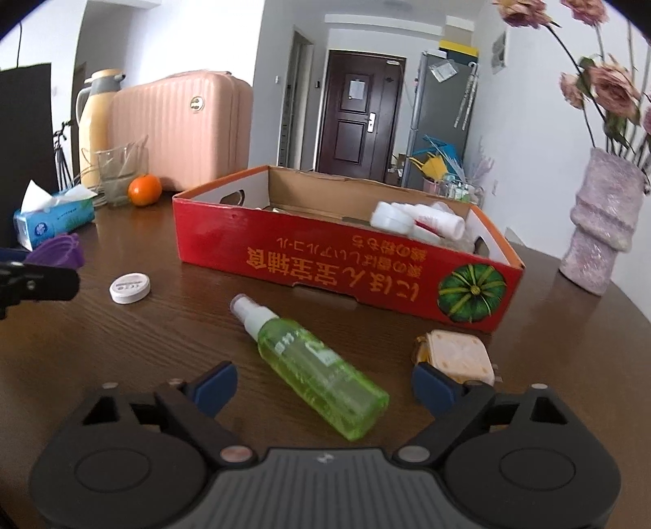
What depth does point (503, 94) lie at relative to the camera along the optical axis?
1410 millimetres

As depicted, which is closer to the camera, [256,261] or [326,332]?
[326,332]

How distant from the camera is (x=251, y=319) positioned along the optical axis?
198mm

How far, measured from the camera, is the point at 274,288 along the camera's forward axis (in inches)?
10.85

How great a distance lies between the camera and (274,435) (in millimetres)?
150

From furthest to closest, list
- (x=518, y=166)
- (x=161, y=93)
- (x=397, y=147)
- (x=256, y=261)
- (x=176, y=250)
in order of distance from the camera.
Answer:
(x=397, y=147) > (x=518, y=166) > (x=161, y=93) > (x=176, y=250) > (x=256, y=261)

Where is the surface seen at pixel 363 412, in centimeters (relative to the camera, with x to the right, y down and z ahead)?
(1.7, 5.7, 13.8)

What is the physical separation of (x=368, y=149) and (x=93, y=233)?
4571mm

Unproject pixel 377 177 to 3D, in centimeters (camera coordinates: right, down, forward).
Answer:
(78.6, -182.1, 444.9)

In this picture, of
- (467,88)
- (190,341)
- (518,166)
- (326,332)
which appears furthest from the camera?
(467,88)

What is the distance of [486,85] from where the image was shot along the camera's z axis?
178.4cm

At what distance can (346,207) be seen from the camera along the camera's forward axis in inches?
17.73

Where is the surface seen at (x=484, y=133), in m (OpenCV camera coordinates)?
(1.191, -1.212, 1.826)

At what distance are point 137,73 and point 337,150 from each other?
10.451 feet

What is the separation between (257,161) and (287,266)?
9.810 ft

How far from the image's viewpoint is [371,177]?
4.482 meters

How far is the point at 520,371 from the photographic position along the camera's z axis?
21.0 centimetres

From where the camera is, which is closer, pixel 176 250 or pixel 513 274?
pixel 513 274

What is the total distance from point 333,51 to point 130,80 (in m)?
2.961

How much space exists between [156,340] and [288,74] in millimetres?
3796

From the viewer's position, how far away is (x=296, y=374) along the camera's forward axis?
0.163 metres

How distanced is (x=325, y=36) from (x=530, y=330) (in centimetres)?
494.6

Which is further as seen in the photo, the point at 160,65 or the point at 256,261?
the point at 160,65
